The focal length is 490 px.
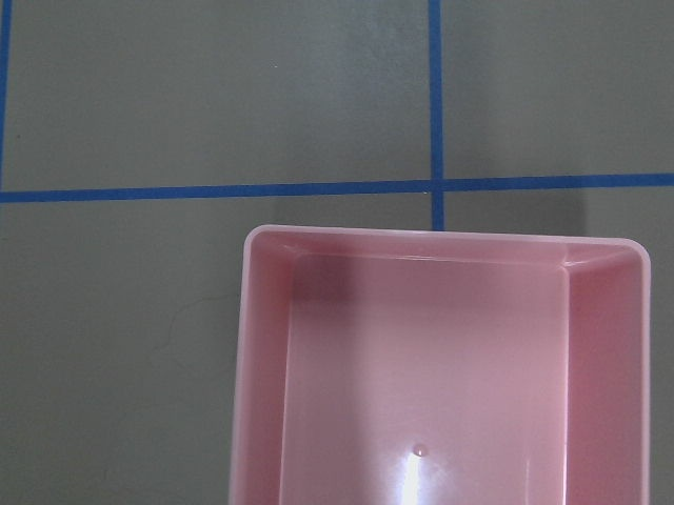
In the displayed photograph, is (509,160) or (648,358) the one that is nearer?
(648,358)

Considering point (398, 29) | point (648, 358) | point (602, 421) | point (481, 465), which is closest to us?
point (648, 358)

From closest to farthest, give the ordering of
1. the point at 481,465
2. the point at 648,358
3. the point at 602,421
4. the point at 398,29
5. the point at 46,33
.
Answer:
the point at 648,358 < the point at 602,421 < the point at 481,465 < the point at 398,29 < the point at 46,33

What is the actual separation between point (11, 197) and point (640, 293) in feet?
1.693

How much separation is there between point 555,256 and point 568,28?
0.660ft

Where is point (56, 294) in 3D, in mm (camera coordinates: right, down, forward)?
(-254, 39, 439)

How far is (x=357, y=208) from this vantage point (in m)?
0.413

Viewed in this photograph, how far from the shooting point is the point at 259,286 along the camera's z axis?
1.088 ft

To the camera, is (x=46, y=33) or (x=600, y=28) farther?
(x=46, y=33)

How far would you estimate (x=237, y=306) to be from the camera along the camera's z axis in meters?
0.418

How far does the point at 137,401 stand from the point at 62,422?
0.073m

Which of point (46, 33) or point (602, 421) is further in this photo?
point (46, 33)

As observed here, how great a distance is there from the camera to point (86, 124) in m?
0.447

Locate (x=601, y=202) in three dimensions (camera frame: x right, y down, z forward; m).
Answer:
(0.212, -0.039, 0.391)

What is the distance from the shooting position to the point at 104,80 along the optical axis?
449 mm

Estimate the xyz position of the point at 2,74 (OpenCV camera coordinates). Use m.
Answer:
(-0.320, -0.169, 0.461)

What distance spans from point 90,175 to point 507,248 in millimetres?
365

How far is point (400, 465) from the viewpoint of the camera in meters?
0.390

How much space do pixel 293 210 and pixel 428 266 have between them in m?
0.124

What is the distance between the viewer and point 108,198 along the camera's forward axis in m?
0.439

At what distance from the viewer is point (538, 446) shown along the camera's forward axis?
14.91 inches

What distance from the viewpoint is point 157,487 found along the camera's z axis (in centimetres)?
41.5

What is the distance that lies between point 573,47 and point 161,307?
41.2 centimetres
